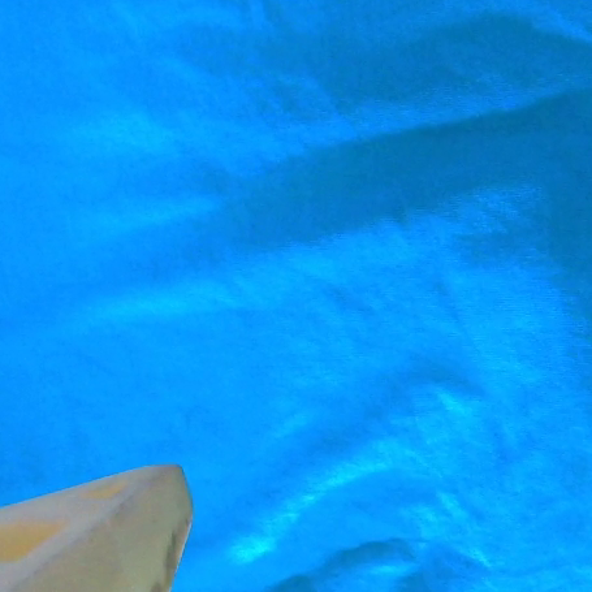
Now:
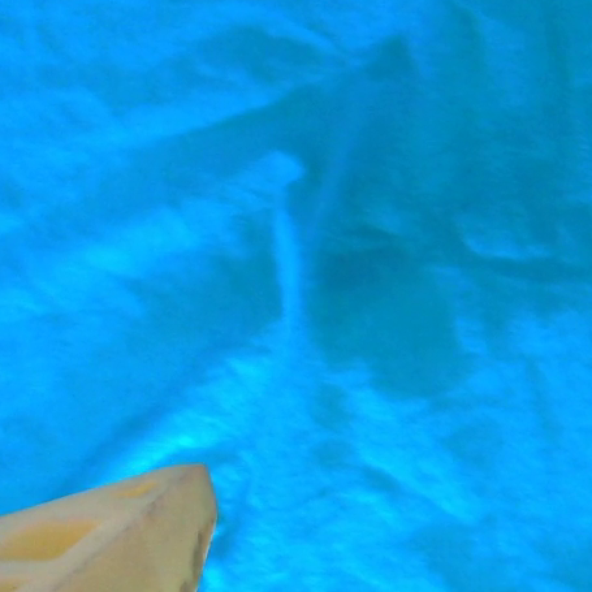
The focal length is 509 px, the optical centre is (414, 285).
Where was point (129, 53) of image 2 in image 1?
[372, 38]
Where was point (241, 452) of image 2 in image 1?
[432, 487]
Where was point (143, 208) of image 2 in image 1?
[365, 216]
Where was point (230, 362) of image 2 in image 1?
[435, 393]
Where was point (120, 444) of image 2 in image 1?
[303, 454]
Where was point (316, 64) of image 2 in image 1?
out of view
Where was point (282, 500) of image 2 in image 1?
[469, 543]
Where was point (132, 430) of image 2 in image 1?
[317, 442]
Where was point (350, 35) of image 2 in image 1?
out of view
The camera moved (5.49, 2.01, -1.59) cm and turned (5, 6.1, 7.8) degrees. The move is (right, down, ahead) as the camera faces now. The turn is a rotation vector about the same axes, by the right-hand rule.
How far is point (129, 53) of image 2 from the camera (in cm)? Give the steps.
In image 1: (372, 38)
Lens distortion: small
Corrected for the turn = (372, 38) rotated by (-5, -6.1, -7.8) degrees = (290, 98)
Disparity in x = 290 − 129 = 161 px
Pixels from centre = 290 − 414 = -124 px
Depth = (focal length × move right − pixels from centre × move ahead) / disparity = (509 × 5.49 − (-124) × (-1.59)) / 161 = (2794.41 − 197.16) / 161 = 2597.25 / 161 = 16.1 cm
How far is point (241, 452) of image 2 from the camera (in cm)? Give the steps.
In image 1: (432, 487)
Lens distortion: small
Corrected for the turn = (432, 487) rotated by (-5, -6.1, -7.8) degrees = (409, 539)
Disparity in x = 409 − 241 = 168 px
Pixels from centre = 409 − 414 = -5 px
Depth = (focal length × move right − pixels from centre × move ahead) / disparity = (509 × 5.49 − (-5) × (-1.59)) / 168 = (2794.41 − 7.95) / 168 = 2786.46 / 168 = 16.6 cm
